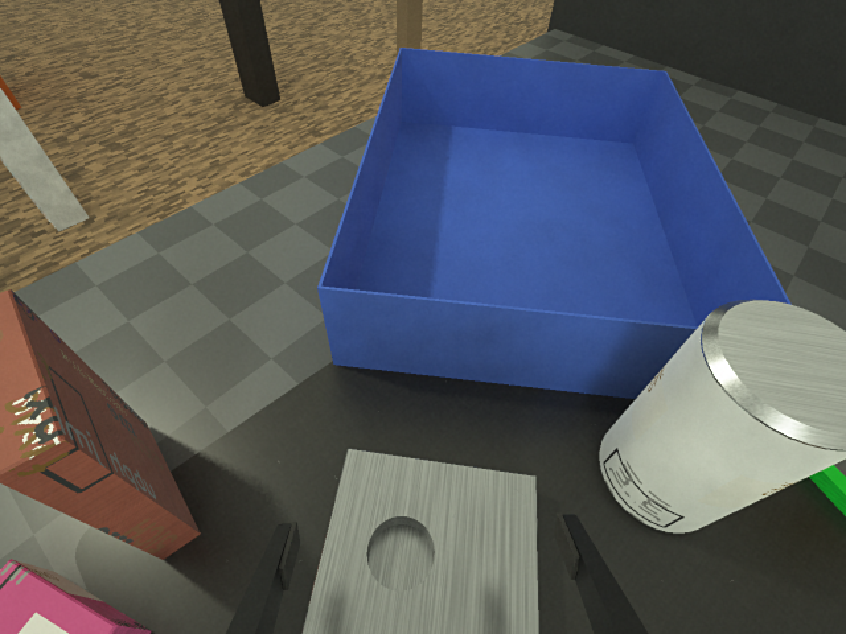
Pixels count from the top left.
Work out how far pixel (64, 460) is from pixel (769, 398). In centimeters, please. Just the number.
23.5
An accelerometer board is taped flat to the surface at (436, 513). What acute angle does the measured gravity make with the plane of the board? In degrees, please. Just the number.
90
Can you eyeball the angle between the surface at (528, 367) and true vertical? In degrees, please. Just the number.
0
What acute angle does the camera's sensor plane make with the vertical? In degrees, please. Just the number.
51
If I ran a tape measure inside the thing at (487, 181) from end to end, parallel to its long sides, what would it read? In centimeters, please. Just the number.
31.8
